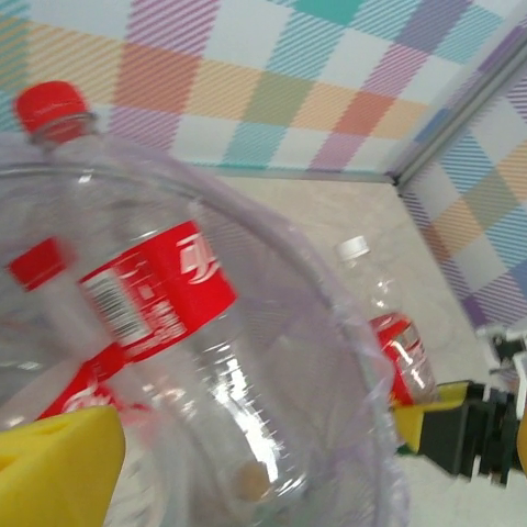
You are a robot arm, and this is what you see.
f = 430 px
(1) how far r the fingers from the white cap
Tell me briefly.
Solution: That's about 0.298 meters.
